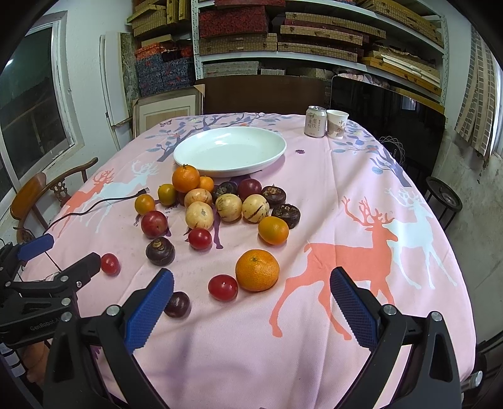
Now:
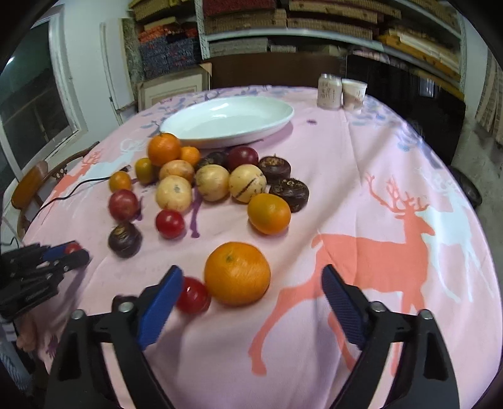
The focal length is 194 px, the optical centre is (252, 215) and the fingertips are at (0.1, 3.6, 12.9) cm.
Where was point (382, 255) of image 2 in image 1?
[354, 256]
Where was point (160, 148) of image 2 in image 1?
[185, 178]
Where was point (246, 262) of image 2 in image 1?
[265, 261]
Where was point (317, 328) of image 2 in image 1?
[312, 304]
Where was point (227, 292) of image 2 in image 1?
[254, 281]
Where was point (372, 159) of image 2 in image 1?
[349, 184]
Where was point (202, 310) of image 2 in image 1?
[233, 297]
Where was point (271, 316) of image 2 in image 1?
[282, 296]
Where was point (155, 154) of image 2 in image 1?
[180, 183]
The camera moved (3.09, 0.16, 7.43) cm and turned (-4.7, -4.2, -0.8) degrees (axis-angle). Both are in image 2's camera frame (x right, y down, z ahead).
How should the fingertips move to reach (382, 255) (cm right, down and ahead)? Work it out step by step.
Match in image 1: (354, 256)
Lens distortion: large, but it mostly cancels out here
Without the rotation = (354, 256) rotated by (4.7, 4.2, 0.8) degrees = (371, 243)
Shift in y = 243 − 255 = -12 px
Pixels from centre = 243 − 215 = 28 px
Depth = (focal length × move down − pixels from centre × move ahead) / shift = (194 × 0.16 − 28 × 7.43) / (-12) = (31.04 − 208.04) / (-12) = -177 / (-12) = 14.8 cm
Right of the camera ≈ 12.0 cm
Down from the camera ≈ 3.8 cm
Offset = (right, down, depth) − fingertips = (12.0, 3.8, 14.8) − (0.1, 3.6, 12.9) = (11.9, 0.2, 1.9) cm
Between the fingers? no
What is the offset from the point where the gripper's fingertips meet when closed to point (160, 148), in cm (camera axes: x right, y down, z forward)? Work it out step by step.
Match in image 1: (185, 178)
Lens distortion: too large to triangulate
Estimated depth ≈ 20.7 cm
Right of the camera ≈ -11.3 cm
Down from the camera ≈ -8.1 cm
Offset = (right, down, depth) − fingertips = (-11.3, -8.1, 20.7) − (0.1, 3.6, 12.9) = (-11.4, -11.7, 7.8) cm
Between the fingers? no
